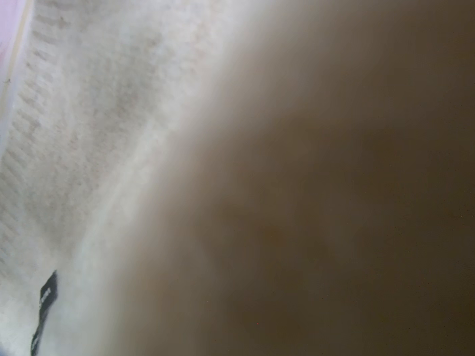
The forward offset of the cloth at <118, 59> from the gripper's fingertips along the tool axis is 5.0 cm.
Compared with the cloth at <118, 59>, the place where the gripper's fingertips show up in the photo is lower.
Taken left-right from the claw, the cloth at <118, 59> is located 4.0 cm to the left.
